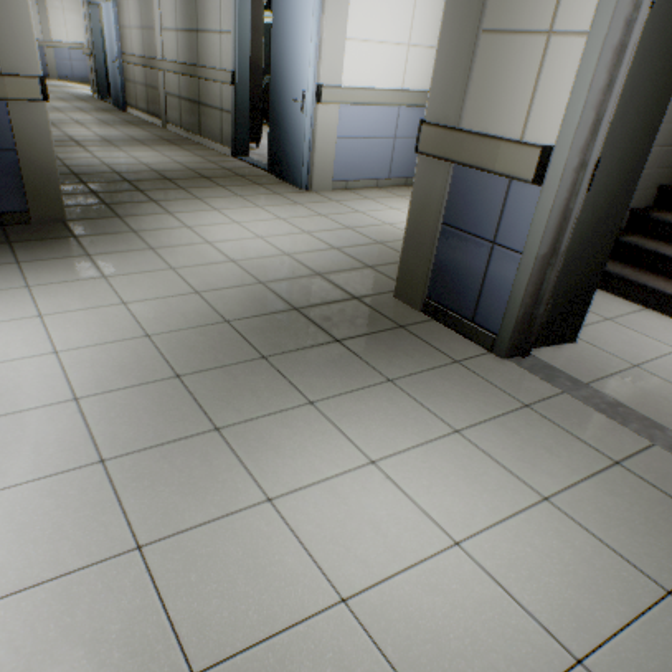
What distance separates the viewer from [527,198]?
9.68 feet

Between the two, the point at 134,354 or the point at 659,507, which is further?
the point at 134,354

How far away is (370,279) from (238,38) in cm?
530

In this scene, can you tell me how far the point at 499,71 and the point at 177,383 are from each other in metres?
2.33

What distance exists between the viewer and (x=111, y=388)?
8.23 ft

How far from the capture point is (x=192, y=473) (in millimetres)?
2042

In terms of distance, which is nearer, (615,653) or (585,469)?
(615,653)

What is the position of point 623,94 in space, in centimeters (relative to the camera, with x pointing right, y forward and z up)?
(135, 275, 112)

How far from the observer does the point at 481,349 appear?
10.9ft

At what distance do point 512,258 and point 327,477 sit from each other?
1720mm

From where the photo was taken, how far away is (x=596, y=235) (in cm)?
312

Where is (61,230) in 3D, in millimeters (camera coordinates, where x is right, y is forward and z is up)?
(-2401, 4582, 899)

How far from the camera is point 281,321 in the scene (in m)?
3.39

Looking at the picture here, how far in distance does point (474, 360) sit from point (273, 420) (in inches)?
53.2

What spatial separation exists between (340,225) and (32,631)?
4668 mm

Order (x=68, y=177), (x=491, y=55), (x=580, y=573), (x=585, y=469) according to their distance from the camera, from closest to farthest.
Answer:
(x=580, y=573) → (x=585, y=469) → (x=491, y=55) → (x=68, y=177)

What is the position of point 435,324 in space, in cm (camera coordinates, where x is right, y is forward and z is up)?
(64, 357, 5)

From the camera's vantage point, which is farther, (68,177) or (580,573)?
(68,177)

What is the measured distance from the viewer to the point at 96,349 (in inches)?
112

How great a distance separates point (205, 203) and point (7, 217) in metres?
1.96

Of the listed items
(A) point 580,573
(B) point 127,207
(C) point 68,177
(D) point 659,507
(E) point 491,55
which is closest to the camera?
(A) point 580,573

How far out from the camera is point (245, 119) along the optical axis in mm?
8204

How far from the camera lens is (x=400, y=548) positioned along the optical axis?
5.96 ft
